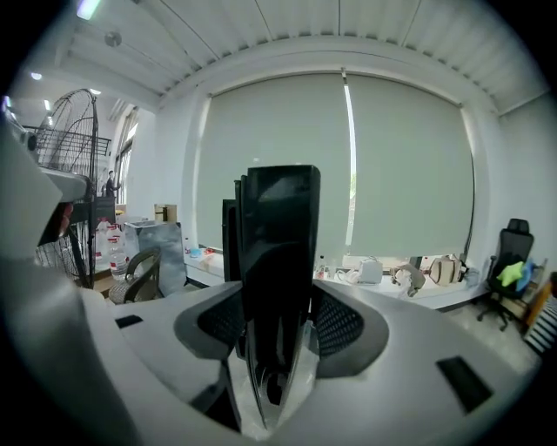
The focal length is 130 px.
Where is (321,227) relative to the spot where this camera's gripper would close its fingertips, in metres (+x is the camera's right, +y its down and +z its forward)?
(0.378, 0.033, 1.047)

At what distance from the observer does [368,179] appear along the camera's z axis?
1.008m

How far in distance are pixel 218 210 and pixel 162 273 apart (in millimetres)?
939

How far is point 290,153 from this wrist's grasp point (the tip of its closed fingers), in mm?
1251

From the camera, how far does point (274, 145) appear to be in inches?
47.01

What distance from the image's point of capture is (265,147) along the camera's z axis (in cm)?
121.8

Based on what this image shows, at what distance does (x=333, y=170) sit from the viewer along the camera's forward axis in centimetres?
108.1

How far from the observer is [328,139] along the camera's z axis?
41.80 inches

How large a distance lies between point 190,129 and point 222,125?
1.344ft

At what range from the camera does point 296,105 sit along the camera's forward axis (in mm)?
1097

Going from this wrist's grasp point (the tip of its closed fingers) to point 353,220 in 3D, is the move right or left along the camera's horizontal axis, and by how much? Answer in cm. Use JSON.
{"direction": "right", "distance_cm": 65.4}

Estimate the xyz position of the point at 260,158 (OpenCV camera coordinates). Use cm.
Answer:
(-19.7, -60.1, 124.2)

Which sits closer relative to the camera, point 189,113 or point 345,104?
point 345,104

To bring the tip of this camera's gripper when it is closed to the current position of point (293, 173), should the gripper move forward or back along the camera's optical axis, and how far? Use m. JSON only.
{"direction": "back", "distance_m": 0.022}

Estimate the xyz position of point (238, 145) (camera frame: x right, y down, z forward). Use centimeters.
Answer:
(-45.2, -79.7, 129.2)

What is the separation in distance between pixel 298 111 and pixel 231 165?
905mm

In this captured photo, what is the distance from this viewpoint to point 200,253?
1451mm

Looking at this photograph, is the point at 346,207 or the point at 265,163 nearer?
the point at 346,207

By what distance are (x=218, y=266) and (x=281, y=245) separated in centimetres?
139.9

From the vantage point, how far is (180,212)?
1312mm

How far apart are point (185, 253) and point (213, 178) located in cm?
97.7

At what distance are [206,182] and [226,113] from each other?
89.7 cm

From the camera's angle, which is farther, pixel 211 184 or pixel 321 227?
pixel 211 184

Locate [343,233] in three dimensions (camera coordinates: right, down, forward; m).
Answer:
(0.562, 0.132, 1.107)

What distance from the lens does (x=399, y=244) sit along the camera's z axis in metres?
0.973
